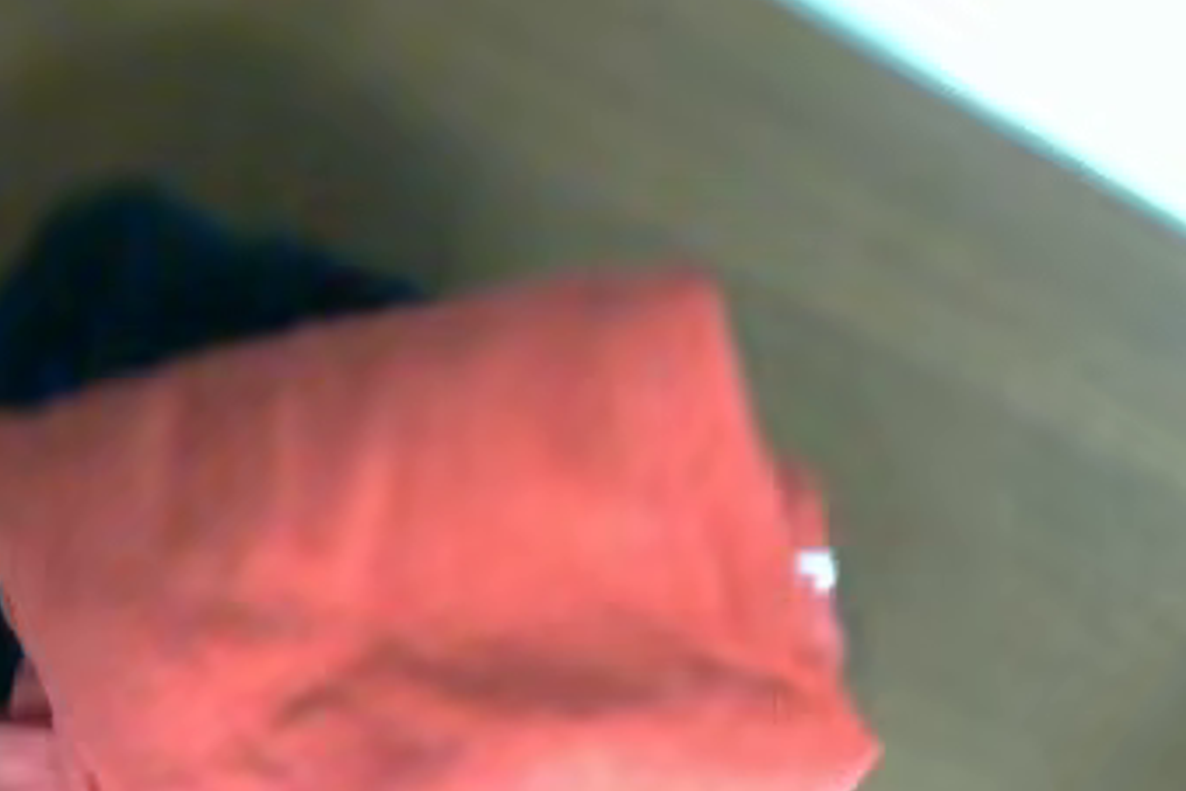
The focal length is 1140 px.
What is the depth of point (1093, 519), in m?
0.559
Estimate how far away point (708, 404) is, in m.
0.340
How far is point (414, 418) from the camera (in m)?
0.320
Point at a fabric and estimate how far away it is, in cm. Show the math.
Location: (421, 628)
Edge pixels: (56, 736), (789, 492)
Size in pixels = sqrt((789 - 56)^2 + (736 - 492)^2) = 773 px
Actual size: about 22.6 cm
Distance from the camera = focal length * actual size / size in pixels = 1140 * 22.6 / 773 = 33.3 cm
